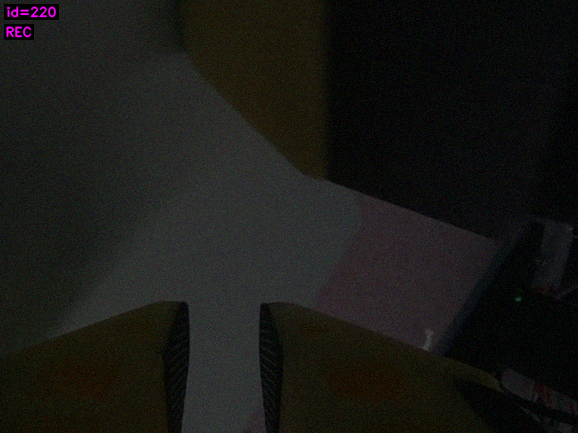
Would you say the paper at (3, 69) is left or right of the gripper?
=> left
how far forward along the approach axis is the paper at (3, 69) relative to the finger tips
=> 0.8 cm
